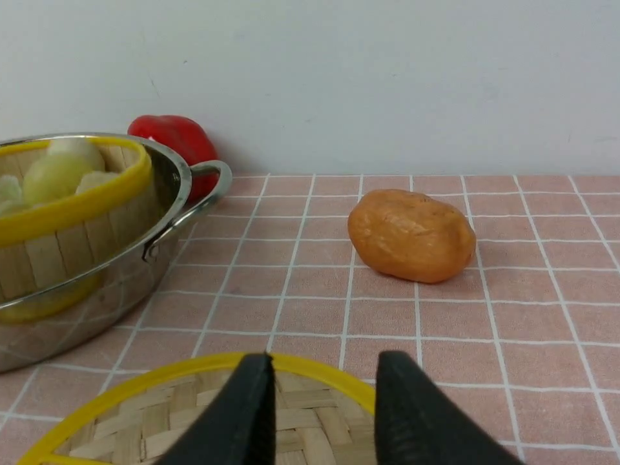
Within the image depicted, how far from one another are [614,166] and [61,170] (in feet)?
1.491

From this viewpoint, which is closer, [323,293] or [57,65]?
[323,293]

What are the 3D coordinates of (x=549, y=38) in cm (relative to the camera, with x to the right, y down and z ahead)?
(19.0, -15.4, 47.3)

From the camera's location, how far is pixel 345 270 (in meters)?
0.412

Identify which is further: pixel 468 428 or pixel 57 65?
pixel 57 65

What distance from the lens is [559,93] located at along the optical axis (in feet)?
1.625

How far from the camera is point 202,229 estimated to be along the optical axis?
477mm

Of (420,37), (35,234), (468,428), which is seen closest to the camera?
(468,428)

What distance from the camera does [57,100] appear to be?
1.874ft

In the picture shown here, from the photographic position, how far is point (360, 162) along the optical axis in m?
0.559

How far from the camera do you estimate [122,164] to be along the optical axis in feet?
1.423

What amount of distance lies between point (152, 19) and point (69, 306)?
0.303m

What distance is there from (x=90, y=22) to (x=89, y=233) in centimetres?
27.4

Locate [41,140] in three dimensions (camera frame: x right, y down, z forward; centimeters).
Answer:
(-20.7, -7.1, 44.7)

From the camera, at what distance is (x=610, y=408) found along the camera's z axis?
9.8cm

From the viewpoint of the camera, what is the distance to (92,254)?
0.336 m

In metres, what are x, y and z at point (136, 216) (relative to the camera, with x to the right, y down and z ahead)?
(-0.108, -0.010, 0.363)

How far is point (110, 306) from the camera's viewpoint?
339 mm

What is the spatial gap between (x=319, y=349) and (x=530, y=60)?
0.306m

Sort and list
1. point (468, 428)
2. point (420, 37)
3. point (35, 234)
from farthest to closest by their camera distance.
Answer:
point (420, 37) → point (35, 234) → point (468, 428)

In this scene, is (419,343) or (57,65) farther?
(57,65)

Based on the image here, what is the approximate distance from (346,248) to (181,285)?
124 mm

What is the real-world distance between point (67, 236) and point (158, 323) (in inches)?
3.38
